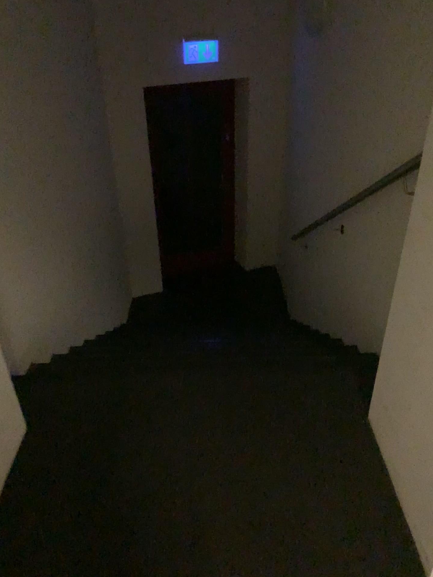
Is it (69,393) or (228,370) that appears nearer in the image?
(69,393)

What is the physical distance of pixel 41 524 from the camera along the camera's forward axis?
1.43 meters

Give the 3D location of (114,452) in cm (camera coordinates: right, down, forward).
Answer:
(-35, 56, 164)

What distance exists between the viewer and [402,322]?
139cm

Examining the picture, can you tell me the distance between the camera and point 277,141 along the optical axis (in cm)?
488

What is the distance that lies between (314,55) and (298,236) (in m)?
1.42

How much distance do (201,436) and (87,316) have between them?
180 cm

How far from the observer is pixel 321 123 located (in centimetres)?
317

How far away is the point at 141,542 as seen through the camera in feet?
4.51

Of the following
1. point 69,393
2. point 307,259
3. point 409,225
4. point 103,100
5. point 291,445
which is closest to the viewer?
point 409,225

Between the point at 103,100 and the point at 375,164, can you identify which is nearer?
the point at 375,164

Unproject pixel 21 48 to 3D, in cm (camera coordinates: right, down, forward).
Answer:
(-92, -113, 226)

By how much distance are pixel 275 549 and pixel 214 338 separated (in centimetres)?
167

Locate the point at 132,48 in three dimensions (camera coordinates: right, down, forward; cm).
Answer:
(-70, -200, 398)

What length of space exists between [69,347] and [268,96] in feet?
10.4

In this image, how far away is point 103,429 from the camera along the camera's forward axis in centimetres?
172

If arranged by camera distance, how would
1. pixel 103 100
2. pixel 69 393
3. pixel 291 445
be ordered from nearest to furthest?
pixel 291 445 < pixel 69 393 < pixel 103 100

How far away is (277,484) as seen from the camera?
5.00 ft

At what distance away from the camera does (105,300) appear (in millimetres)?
3895

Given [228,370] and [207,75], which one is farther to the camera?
[207,75]

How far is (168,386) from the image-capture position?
1.93 metres

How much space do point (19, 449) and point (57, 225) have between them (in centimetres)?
143

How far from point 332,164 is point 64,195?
1636 millimetres
